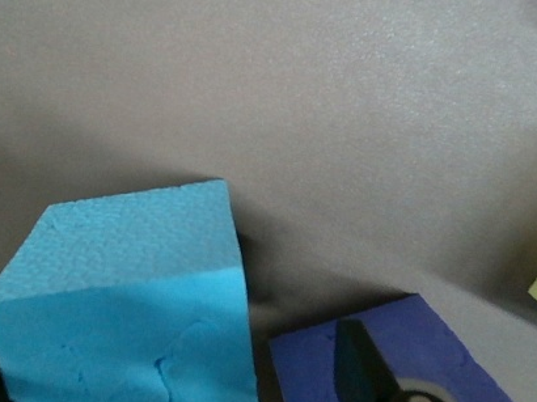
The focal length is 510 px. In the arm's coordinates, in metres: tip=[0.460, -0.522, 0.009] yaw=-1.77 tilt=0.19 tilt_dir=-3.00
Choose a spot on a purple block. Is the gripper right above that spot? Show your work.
Purple block: pixel (417, 343)
Where the gripper would land: (187, 344)
Error right in the picture ≈ 0.072 m
Error up in the picture ≈ 0.000 m
Picture right, in the arm's axes = (cos(yaw), sin(yaw)) = (cos(-1.77), sin(-1.77)) = (-0.198, -0.980)
Picture up, in the arm's axes = (-sin(yaw), cos(yaw)) = (0.980, -0.198)
Move = error right × picture right + error up × picture up = 0.072 × (-0.198, -0.980) + 0.000 × (0.980, -0.198) = (-0.014, -0.071) m
Target = tip + move = (0.460, -0.522) + (-0.014, -0.071) = (0.446, -0.593) m
Length of the move = √((-0.014)² + (-0.071)²) = 0.072 m
Lined up (within 0.02 m)? 0.072 ≥ 0.02, so no
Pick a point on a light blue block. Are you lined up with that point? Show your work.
Light blue block: pixel (114, 313)
Where the gripper would land: (187, 344)
Error right in the picture ≈ -0.015 m
Error up in the picture ≈ 0.039 m
Picture right, in the arm's axes = (cos(yaw), sin(yaw)) = (cos(-1.77), sin(-1.77)) = (-0.198, -0.980)
Picture up, in the arm's axes = (-sin(yaw), cos(yaw)) = (0.980, -0.198)
Move = error right × picture right + error up × picture up = -0.015 × (-0.198, -0.980) + 0.039 × (0.980, -0.198) = (0.041, 0.007) m
Target = tip + move = (0.460, -0.522) + (0.041, 0.007) = (0.501, -0.515) m
Length of the move = √(0.041² + 0.007²) = 0.042 m
Lined up (within 0.02 m)? 0.042 ≥ 0.02, so no
